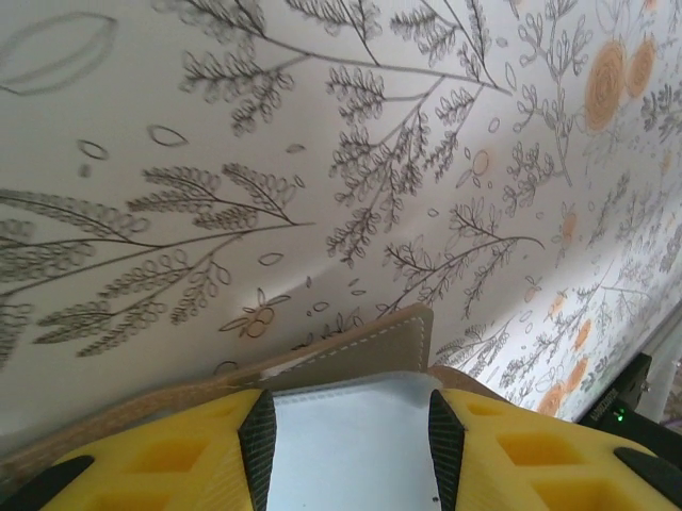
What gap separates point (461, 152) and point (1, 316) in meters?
0.128

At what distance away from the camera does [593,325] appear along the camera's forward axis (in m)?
0.288

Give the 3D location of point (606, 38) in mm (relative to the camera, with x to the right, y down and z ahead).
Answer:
(115, -95, 179)

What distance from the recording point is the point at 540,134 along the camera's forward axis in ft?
0.549

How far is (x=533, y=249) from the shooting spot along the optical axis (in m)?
0.194

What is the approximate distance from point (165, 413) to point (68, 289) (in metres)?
0.033

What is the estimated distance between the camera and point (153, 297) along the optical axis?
3.44 inches

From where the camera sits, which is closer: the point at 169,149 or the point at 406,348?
the point at 169,149

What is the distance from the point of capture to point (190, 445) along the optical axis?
0.230 ft

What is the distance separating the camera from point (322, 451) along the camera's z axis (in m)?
0.124

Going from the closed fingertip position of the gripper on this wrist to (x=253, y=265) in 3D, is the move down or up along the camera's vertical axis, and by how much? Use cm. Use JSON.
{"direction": "up", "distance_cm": 3.2}

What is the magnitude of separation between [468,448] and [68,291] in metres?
0.076

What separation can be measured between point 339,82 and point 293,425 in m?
0.090

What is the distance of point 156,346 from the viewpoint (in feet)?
0.299

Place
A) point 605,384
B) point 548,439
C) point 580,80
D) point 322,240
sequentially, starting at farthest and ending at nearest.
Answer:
point 605,384
point 580,80
point 322,240
point 548,439

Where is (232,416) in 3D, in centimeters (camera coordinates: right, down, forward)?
(-2.1, 3.0, 7.6)

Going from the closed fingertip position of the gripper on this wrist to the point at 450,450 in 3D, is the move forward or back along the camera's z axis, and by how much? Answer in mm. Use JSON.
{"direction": "back", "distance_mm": 17}

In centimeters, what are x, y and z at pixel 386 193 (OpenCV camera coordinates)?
(1.2, -1.8, 12.2)

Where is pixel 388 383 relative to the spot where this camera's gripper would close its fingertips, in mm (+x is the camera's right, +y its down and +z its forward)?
(11, 4, 30)

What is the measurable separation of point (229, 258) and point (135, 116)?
0.035 metres

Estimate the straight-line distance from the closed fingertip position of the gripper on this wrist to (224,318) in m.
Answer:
0.037

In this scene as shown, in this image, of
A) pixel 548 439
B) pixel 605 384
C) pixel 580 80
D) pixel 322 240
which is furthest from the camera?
pixel 605 384

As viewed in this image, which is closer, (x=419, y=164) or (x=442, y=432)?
(x=442, y=432)

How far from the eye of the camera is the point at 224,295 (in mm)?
98

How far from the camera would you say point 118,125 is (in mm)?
74

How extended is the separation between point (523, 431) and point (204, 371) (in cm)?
7.2

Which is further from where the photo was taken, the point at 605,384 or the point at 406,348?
the point at 605,384
